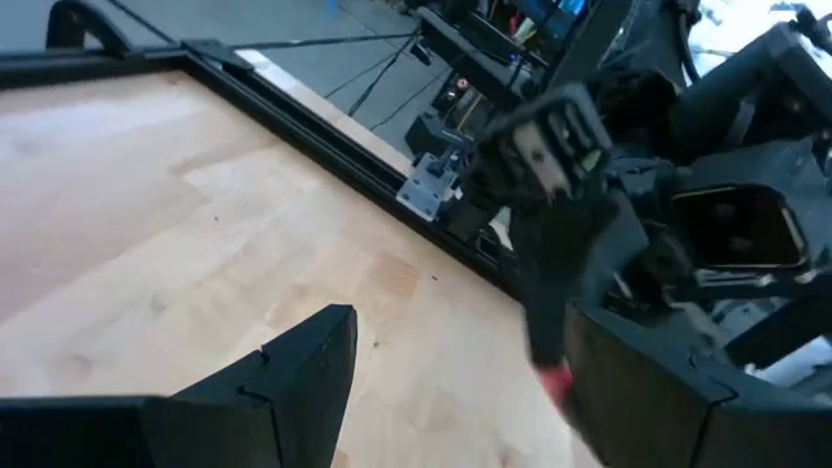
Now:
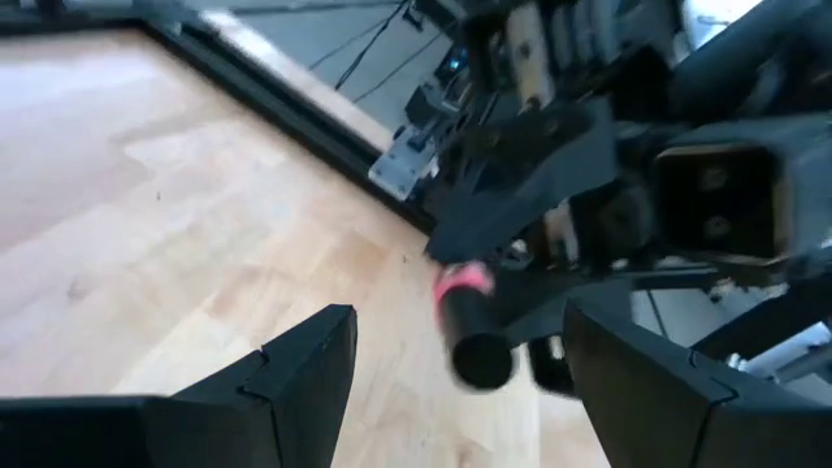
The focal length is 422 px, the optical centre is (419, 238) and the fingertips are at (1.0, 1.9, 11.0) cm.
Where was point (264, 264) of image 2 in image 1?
[313, 281]
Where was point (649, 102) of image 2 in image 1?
[653, 127]
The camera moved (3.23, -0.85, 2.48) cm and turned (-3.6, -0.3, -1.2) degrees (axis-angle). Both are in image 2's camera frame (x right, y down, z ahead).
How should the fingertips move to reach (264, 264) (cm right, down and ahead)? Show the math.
In image 1: (313, 281)
Lens distortion: small
With the camera's turn undone = (313, 281) rotated by (3.6, 0.3, 1.2) degrees = (315, 252)
Shift in x = 315 - 264 = 51 px
Pixels from centre = 315 - 419 = -104 px
Depth = (focal length * move right - pixels from centre * move ahead) / shift = (422 * 3.23 - (-104) * 2.48) / 51 = (1363.06 - (-257.92)) / 51 = 1620.98 / 51 = 31.8 cm
Right of the camera = (x - centre x) * depth / focal length = (264 - 419) * 31.8 / 422 = -11.7 cm
Down from the camera = (y - centre y) * depth / focal length = (264 - 238) * 31.8 / 422 = 2.0 cm
Offset = (right, down, depth) - fingertips = (-11.7, 2.0, 31.8) - (1.0, 1.9, 11.0) = (-12.7, 0.1, 20.8) cm
Would the fingertips close on that exact spot? no
